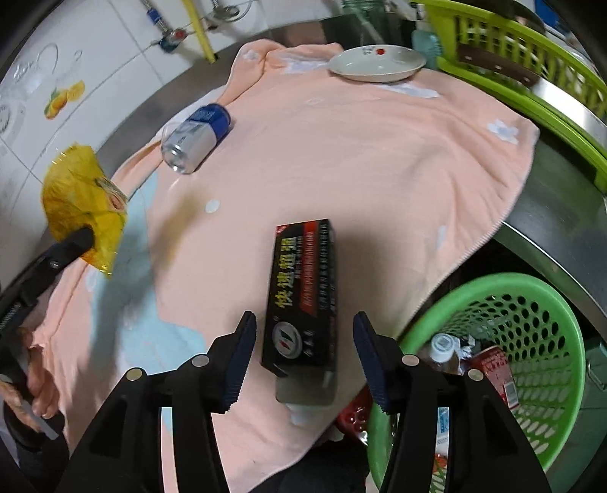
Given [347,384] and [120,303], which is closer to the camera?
[347,384]

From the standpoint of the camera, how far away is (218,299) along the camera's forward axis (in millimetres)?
194

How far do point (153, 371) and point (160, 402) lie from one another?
16.5 centimetres

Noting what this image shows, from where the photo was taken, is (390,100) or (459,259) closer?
(459,259)

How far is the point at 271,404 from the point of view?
14.4cm

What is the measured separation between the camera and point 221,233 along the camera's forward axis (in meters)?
0.23

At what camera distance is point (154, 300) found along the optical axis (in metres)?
0.21

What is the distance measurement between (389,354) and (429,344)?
0.18 metres

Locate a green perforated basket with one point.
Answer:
[531,303]

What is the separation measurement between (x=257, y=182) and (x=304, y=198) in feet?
0.21

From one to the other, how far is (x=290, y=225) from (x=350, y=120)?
0.18m

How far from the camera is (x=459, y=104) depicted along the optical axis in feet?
0.69

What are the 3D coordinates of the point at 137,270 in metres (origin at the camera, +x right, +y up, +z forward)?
(-0.211, -0.016, 0.246)

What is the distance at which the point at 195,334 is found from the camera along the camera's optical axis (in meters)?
0.18

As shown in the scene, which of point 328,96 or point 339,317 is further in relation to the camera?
point 328,96

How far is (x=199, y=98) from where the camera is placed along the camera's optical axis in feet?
1.27

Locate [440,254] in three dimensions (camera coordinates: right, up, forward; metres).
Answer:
(0.124, 0.003, 0.185)

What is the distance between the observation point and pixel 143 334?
0.20m
